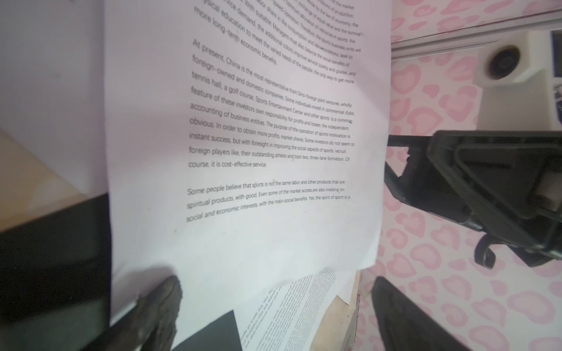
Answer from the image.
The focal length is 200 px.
<question>Less than 1.4 inches between the lens and point column 171, row 245? (yes/no)</question>
<answer>no</answer>
<question>How far does the camera sit from point column 235, row 166?</question>
<answer>roughly 4.3 inches</answer>
<question>What is the depth value of point column 395, row 66?</question>
<answer>roughly 22.0 inches</answer>
<question>What's the distance to point column 207, row 270 from the camera position?</question>
<answer>roughly 4.1 inches</answer>
<question>Check if point column 83, row 250 is closer to camera than point column 491, row 281. (yes/no)</question>
<answer>yes</answer>
<question>From this vantage point, how far off is point column 237, row 127?</question>
<answer>roughly 4.2 inches</answer>
